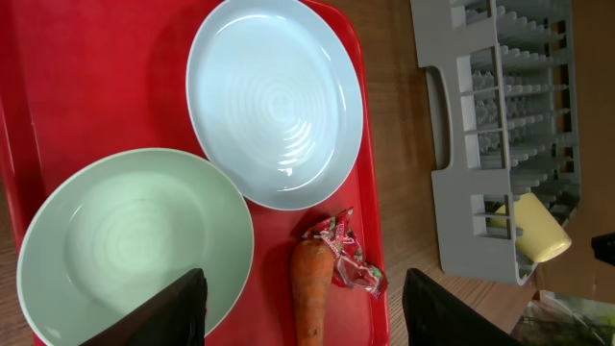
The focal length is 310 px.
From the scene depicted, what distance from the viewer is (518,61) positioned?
1.661 ft

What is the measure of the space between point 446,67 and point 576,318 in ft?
8.61

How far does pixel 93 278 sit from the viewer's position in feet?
0.62

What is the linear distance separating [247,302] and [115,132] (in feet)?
0.54

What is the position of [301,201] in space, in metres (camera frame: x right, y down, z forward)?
(-0.006, 0.024, 0.280)

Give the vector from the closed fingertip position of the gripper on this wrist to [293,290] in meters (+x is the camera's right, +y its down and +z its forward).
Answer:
(-0.012, 0.069, 0.180)

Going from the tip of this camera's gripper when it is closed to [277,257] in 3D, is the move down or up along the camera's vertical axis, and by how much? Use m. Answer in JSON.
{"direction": "down", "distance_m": 0.041}

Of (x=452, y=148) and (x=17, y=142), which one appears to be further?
(x=452, y=148)

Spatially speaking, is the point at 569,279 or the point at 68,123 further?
the point at 569,279

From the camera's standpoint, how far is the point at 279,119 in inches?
11.11

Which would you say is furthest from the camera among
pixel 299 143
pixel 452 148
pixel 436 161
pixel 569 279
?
pixel 569 279

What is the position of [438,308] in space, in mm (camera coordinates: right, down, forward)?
(30, 30, 70)

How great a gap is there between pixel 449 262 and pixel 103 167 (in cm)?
46.9

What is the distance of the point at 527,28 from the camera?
1.652ft

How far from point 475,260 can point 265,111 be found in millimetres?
372

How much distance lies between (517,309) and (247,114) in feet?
2.60

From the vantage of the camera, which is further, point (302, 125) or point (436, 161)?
point (436, 161)

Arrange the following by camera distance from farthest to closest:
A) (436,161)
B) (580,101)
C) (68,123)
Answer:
(580,101), (436,161), (68,123)

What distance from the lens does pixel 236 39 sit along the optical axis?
253mm

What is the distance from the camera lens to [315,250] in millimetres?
270

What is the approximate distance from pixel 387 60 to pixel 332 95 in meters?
0.13

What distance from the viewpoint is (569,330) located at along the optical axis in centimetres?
215.1

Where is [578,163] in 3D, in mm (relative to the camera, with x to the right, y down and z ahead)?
(625, -24, 714)

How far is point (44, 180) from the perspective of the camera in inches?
6.96

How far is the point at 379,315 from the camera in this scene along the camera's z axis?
36.5cm

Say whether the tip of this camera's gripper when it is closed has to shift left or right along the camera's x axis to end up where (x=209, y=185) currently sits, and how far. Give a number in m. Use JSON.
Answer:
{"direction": "left", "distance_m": 0.064}

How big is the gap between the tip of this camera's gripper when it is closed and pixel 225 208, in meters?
0.13
